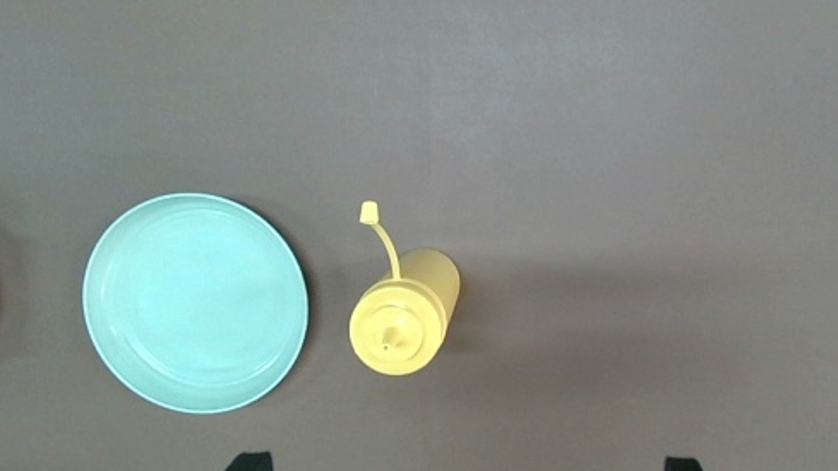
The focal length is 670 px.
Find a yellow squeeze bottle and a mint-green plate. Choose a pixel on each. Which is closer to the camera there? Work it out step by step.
Yellow squeeze bottle: pixel (401, 315), depth ≈ 43.1 cm
Mint-green plate: pixel (196, 297), depth ≈ 59.4 cm
Compare the depths: 43.1 < 59.4
Closer to the camera: yellow squeeze bottle
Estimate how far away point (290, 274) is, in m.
0.584
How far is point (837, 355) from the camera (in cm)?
60.6
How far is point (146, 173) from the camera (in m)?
0.590
